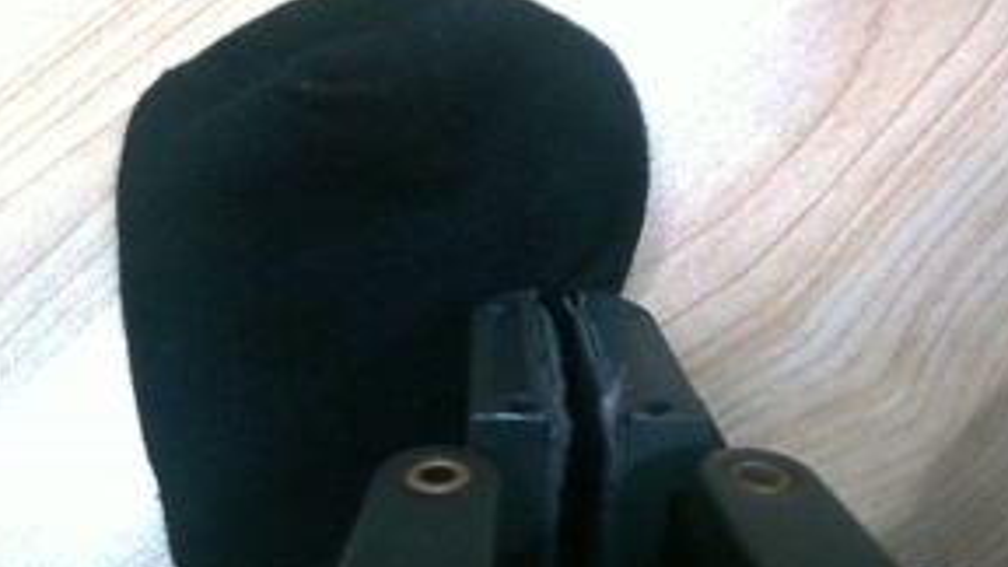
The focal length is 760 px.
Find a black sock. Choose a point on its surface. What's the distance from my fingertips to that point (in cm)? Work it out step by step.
Where the fingertips would meet: pixel (548, 380), depth ≈ 11.4 cm
Black sock: pixel (386, 152), depth ≈ 9.8 cm
Ahead = object depth − fingertip depth = 9.8 − 11.4 = -1.6 cm
Right of the fingertips ≈ -2.2 cm
Down from the fingertips ≈ -3.0 cm
Total distance = √(ahead² + right² + down²) = √((-1.6)² + (-2.2)² + (-3.0)²) = 4.0 cm
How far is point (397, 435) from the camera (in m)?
0.10
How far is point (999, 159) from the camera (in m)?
0.12
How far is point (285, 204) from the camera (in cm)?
9.8
